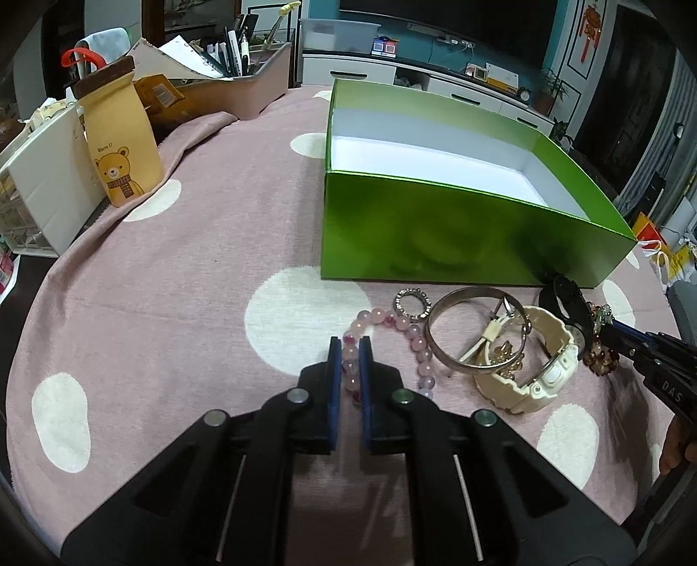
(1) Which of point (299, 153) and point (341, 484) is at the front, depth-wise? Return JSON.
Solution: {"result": "point (341, 484)"}
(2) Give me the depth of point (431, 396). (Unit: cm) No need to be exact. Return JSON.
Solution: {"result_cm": 12}
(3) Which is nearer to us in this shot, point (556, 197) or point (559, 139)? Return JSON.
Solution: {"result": "point (556, 197)"}
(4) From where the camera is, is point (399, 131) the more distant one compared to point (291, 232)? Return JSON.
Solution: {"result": true}
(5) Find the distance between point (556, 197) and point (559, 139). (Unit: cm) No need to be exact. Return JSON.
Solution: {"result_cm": 263}
